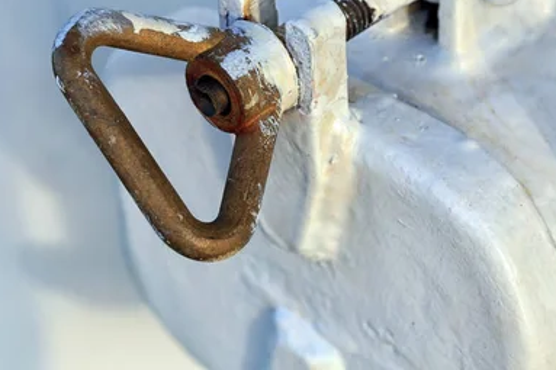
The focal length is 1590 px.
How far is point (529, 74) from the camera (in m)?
0.795
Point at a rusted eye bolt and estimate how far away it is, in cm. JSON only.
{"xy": [215, 87], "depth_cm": 69.2}
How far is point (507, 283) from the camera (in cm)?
71.3
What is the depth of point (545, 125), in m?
0.774
